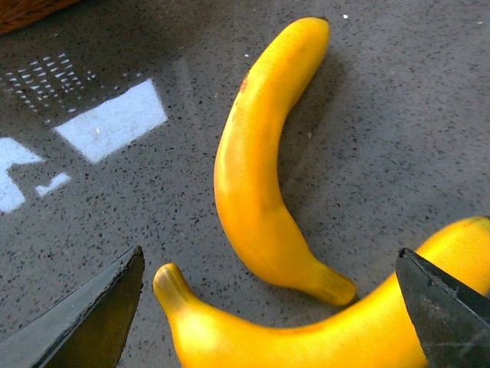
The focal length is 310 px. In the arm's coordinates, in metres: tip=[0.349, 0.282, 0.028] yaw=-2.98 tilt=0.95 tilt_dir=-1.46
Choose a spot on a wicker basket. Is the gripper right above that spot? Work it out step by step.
Wicker basket: at (17, 13)
Where the gripper would land: (247, 284)
Gap right in the image: about -0.164 m
Gap up in the image: about 0.172 m
Image right, in the arm's axes = (cos(yaw), sin(yaw)) = (cos(-2.98), sin(-2.98)) = (-0.987, -0.161)
Image up, in the arm's axes = (-sin(yaw), cos(yaw)) = (0.161, -0.987)
Move = gap right * image right + gap up * image up = -0.164 * (-0.987, -0.161) + 0.172 * (0.161, -0.987) = (0.190, -0.143) m
New position = tip + move = (0.349, 0.282) + (0.190, -0.143) = (0.539, 0.139) m
Length of the move = sqrt(0.190^2 + (-0.143)^2) = 0.238 m
Lined up (within 0.02 m)? 0.238 >= 0.02, so no
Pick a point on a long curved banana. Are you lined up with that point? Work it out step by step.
Long curved banana: at (371, 335)
Where the gripper would land: (247, 284)
Gap right in the image: about 0.054 m
Gap up in the image: about -0.025 m
Image right, in the arm's axes = (cos(yaw), sin(yaw)) = (cos(-2.98), sin(-2.98)) = (-0.987, -0.161)
Image up, in the arm's axes = (-sin(yaw), cos(yaw)) = (0.161, -0.987)
Move = gap right * image right + gap up * image up = 0.054 * (-0.987, -0.161) + (-0.025) * (0.161, -0.987) = (-0.057, 0.016) m
New position = tip + move = (0.349, 0.282) + (-0.057, 0.016) = (0.292, 0.298) m
Length of the move = sqrt((-0.057)^2 + 0.016^2) = 0.059 m
Lined up (within 0.02 m)? 0.059 >= 0.02, so no
